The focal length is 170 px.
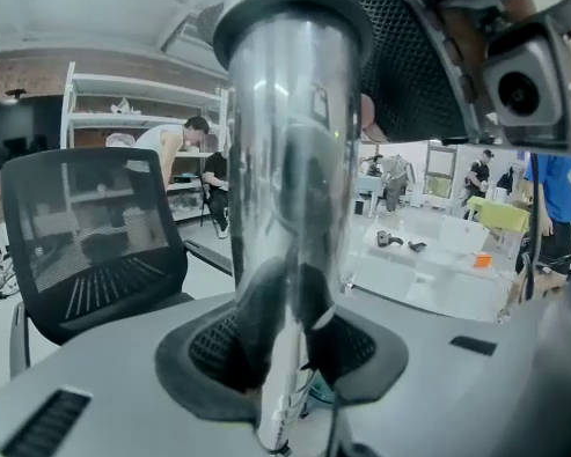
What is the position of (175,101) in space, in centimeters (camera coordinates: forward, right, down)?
(198.9, -170.3, -192.8)

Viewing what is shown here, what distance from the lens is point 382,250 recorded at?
4.301ft

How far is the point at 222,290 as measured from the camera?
1.287m

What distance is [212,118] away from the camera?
8.646 ft

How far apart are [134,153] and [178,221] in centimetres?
234.2

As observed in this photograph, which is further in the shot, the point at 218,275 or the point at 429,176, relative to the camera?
the point at 429,176

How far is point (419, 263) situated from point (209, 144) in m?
3.411

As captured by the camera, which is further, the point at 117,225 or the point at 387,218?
the point at 387,218

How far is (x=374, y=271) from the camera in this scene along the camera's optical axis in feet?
4.623

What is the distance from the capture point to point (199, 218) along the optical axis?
2637mm

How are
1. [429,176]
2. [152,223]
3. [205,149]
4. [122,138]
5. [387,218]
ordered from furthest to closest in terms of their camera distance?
[429,176], [387,218], [205,149], [122,138], [152,223]

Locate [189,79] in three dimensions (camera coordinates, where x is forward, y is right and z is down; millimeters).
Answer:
(2082, -1625, -2486)

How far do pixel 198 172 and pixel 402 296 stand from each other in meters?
3.253

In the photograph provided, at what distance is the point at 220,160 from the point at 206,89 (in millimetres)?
1836

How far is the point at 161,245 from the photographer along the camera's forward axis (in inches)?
19.55

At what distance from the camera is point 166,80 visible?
5.956 ft

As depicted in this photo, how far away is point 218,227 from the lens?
215.7 centimetres

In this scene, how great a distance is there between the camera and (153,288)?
1.615ft

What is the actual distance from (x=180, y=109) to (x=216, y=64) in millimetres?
1004

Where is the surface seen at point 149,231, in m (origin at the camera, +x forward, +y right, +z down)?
(0.471, -0.426, 0.022)

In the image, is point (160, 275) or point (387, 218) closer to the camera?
point (160, 275)

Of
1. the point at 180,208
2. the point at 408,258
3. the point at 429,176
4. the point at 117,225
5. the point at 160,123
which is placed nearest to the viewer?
the point at 117,225

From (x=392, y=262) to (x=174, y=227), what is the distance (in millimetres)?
1507
